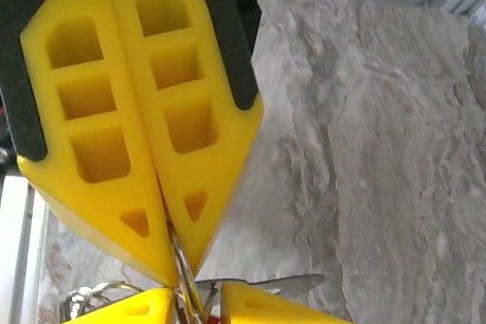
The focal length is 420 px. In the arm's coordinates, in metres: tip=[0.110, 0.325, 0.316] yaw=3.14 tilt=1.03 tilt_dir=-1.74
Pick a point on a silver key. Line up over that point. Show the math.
Silver key: pixel (194, 310)
Spot straight below the gripper: (198, 305)
Error right in the image ≈ -0.003 m
Error up in the image ≈ -0.002 m
Image right, in the arm's axes = (cos(yaw), sin(yaw)) = (cos(3.14), sin(3.14)) = (-1.000, 0.002)
Image up, in the arm's axes = (-sin(yaw), cos(yaw)) = (-0.002, -1.000)
Move = error right · image right + error up · image up = -0.003 · (-1.000, 0.002) + (-0.002) · (-0.002, -1.000) = (0.003, 0.002) m
Goal = tip + move = (0.110, 0.325) + (0.003, 0.002) = (0.113, 0.327) m
Distance to move = √(0.003² + 0.002²) = 0.004 m
Lined up before the move (within 0.02 m)? 0.004 < 0.02, so yes
